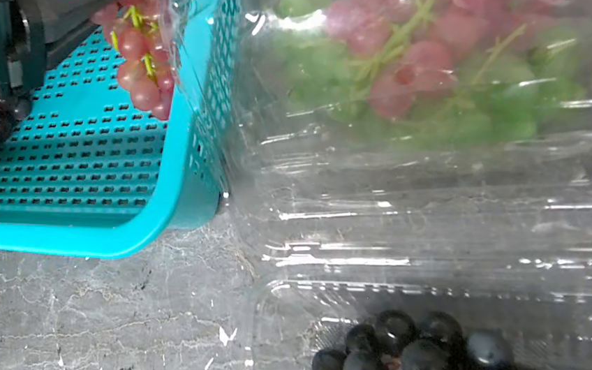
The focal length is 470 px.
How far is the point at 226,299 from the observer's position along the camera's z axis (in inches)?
11.27

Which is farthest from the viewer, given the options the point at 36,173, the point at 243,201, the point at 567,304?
the point at 36,173

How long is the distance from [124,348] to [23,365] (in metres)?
0.090

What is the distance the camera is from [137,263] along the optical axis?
0.312m

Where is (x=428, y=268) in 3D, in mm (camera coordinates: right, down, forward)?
(64, 40, 260)

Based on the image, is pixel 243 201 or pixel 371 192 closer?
pixel 371 192

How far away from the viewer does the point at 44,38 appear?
0.217m

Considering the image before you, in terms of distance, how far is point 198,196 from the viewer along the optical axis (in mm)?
252

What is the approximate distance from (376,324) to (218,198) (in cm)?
11.7

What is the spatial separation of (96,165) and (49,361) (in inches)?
5.29

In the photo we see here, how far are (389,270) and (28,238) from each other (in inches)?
7.34

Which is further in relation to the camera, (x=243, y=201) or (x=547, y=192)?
(x=243, y=201)

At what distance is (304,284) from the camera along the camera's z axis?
27.5 cm

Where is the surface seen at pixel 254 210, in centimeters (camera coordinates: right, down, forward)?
(-2.9, 1.5, 29.7)

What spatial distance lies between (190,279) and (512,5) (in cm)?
21.9

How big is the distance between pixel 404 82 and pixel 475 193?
7.6 cm

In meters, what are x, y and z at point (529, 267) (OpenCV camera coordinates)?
(0.106, 0.036, 0.248)

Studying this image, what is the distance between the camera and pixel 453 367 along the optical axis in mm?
215

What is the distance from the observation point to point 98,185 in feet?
1.063

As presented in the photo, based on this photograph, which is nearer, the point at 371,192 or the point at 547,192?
the point at 547,192

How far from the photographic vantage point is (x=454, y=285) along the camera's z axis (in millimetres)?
255

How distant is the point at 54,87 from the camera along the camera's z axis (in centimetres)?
37.2

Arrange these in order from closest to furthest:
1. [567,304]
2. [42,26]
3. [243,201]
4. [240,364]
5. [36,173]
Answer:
[42,26], [567,304], [240,364], [243,201], [36,173]
